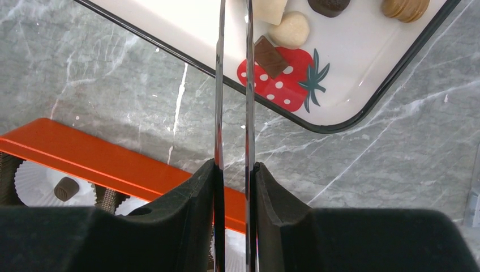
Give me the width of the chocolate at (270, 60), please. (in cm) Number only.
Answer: 2.0
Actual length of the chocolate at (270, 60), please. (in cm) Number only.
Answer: 3.6
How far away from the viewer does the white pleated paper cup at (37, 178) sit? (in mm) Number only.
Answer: 266
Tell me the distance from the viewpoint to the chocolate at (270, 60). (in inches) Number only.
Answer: 8.8
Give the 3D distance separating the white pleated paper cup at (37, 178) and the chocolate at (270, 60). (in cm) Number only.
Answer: 28.0
